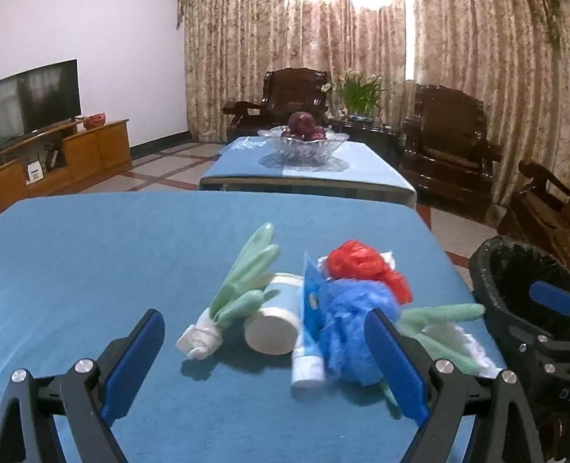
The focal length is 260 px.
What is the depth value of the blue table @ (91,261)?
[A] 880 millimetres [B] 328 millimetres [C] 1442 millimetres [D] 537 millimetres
[B]
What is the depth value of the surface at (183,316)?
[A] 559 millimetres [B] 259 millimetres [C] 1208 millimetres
[B]
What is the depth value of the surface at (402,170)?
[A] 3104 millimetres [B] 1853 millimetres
[B]
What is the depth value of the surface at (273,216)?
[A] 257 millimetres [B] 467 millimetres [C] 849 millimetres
[B]
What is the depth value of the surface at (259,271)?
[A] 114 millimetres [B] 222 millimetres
[B]
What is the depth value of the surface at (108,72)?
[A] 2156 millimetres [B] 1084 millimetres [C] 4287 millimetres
[A]
